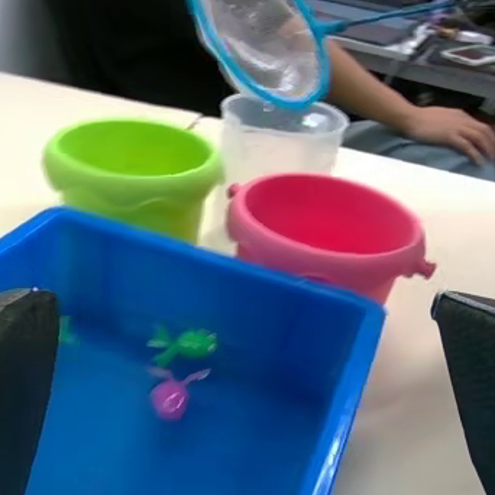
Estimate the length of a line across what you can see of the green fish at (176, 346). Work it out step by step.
Actual size ≈ 4.0 cm
Edge pixels: (149, 346), (216, 346)
Apparent size = 216 - 149 = 67 px
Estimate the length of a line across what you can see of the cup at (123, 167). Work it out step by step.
Actual size ≈ 10.5 cm
Edge pixels: (47, 145), (208, 192)
Apparent size = √((208 - 47)² + (192 - 145)²) = 168 px
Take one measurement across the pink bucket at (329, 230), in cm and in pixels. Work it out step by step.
Actual size ≈ 11.9 cm
Edge pixels: (232, 200), (430, 262)
Apparent size = √((430 - 232)² + (262 - 200)²) = 207 px
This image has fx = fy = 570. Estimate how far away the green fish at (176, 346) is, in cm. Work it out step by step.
Depth = focal length × actual size / apparent size = 570 × 4.0 / 67 = 34.0 cm
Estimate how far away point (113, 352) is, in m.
0.329
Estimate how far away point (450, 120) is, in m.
0.940
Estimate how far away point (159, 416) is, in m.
0.294
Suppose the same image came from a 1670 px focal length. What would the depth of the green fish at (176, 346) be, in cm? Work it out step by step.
Depth = focal length × actual size / apparent size = 1670 × 4.0 / 67 = 99.7 cm
